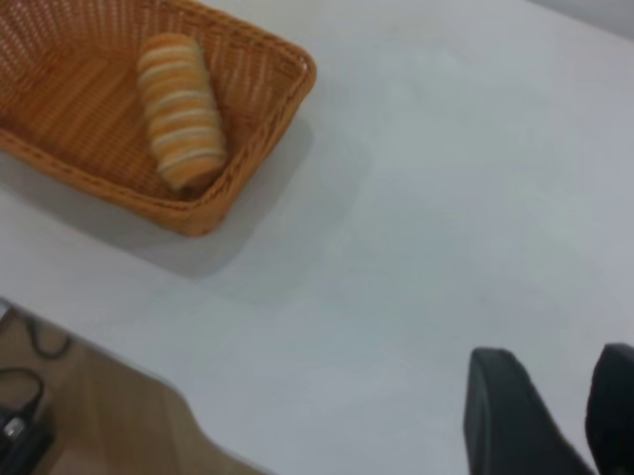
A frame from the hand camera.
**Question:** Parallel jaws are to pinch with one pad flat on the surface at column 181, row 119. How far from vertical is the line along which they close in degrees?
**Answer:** 19 degrees.

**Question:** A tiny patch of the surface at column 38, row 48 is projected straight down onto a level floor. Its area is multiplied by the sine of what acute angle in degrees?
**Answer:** 14 degrees.

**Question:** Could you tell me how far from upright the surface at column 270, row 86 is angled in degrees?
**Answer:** 21 degrees.

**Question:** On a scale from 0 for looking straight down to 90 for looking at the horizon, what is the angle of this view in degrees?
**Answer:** 29 degrees.

